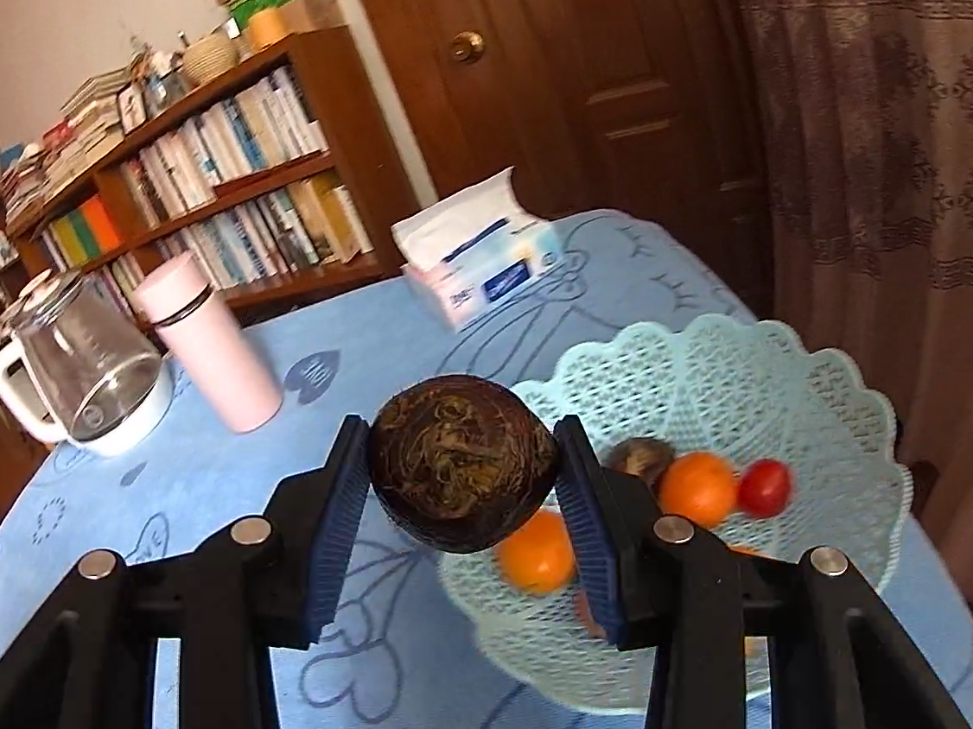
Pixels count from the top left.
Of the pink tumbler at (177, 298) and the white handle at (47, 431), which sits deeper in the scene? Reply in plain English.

Looks like the white handle.

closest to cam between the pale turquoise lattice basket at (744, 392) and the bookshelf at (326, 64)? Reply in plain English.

That's the pale turquoise lattice basket.

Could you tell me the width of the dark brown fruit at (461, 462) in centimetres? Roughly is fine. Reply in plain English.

Best guess: 4 centimeters.

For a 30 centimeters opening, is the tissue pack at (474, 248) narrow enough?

Yes.

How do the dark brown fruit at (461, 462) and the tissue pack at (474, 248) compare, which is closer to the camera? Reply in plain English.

The closer one is the dark brown fruit.

